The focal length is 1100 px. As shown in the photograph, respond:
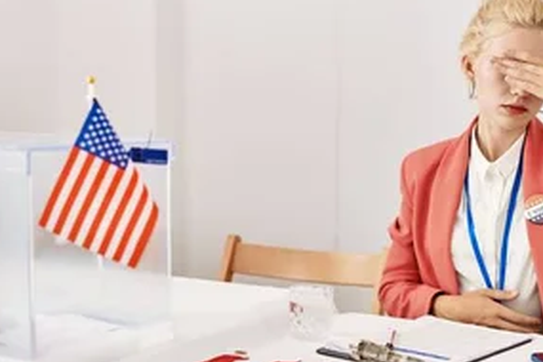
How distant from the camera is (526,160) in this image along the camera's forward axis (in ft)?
7.27

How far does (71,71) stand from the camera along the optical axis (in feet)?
11.9

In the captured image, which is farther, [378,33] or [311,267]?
[378,33]

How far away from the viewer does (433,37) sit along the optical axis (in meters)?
3.28

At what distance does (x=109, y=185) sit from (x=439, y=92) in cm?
192

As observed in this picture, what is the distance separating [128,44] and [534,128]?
175 centimetres

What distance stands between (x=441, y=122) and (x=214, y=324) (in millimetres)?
1681

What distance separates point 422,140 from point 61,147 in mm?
1983

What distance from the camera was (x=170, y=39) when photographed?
367cm

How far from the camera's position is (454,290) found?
7.44ft

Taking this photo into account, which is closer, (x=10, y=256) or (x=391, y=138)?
(x=10, y=256)

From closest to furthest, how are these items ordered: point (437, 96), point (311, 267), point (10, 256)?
point (10, 256) → point (311, 267) → point (437, 96)

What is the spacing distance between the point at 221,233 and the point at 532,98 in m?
1.72

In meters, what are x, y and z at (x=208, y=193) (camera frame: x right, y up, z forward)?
(-0.21, -0.04, 3.73)

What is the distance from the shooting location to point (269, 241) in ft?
11.9

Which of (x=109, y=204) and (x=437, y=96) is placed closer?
(x=109, y=204)

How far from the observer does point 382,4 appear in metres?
3.36

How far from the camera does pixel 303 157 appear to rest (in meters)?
3.54

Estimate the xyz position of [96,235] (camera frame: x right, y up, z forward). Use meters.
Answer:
(-0.24, -0.07, 1.51)

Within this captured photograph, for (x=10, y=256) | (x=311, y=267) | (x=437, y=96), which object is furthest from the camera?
(x=437, y=96)

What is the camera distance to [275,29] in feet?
11.6

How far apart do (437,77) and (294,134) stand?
1.71 feet

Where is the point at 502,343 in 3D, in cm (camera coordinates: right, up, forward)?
(37, -26, 175)
